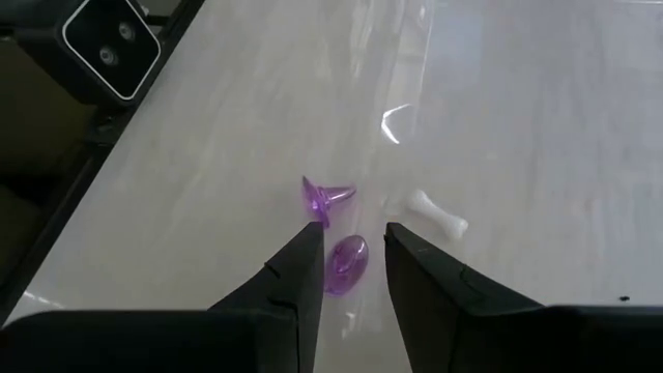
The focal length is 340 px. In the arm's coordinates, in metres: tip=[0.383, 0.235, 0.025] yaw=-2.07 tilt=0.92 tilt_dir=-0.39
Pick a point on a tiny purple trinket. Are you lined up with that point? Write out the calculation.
Tiny purple trinket: pixel (348, 257)
Going straight down, the gripper lands at: (366, 265)
Error right in the image ≈ -0.007 m
Error up in the image ≈ 0.003 m
Image right, in the arm's axes = (cos(yaw), sin(yaw)) = (cos(-2.07), sin(-2.07)) = (-0.479, -0.878)
Image up, in the arm's axes = (-sin(yaw), cos(yaw)) = (0.878, -0.479)
Move = error right × image right + error up × image up = -0.007 × (-0.479, -0.878) + 0.003 × (0.878, -0.479) = (0.006, 0.005) m
Target = tip + move = (0.383, 0.235) + (0.006, 0.005) = (0.389, 0.240) m
Distance to move = √(0.006² + 0.005²) = 0.008 m
Lined up (within 0.02 m)? 0.008 < 0.02, so yes
